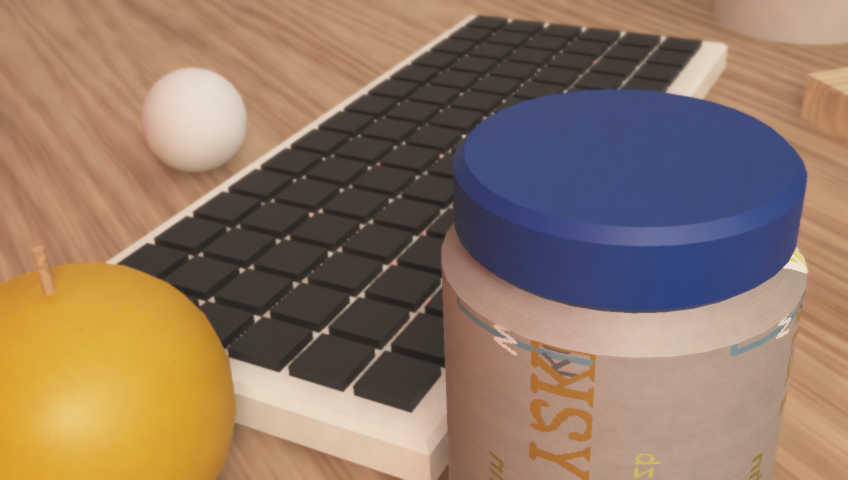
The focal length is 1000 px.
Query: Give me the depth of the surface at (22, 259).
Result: 33.7 centimeters.
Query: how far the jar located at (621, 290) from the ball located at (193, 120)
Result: 25.1 centimeters.
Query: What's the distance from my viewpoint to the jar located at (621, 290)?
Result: 14.8 centimeters.
